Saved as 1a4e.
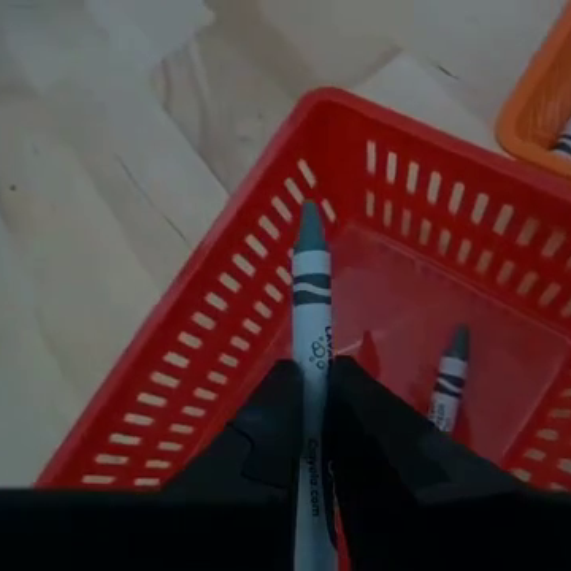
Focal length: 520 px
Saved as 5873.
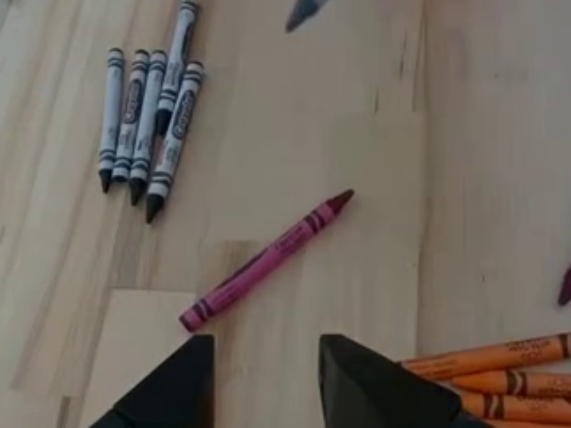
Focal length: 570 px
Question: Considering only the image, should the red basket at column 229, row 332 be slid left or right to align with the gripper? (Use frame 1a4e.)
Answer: right

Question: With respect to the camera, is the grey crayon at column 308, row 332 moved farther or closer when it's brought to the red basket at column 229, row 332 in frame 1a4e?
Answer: farther

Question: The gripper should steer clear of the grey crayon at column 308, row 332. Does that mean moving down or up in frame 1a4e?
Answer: down

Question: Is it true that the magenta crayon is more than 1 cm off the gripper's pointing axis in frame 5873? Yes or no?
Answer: yes

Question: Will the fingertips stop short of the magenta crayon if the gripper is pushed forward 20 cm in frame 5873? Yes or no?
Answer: no

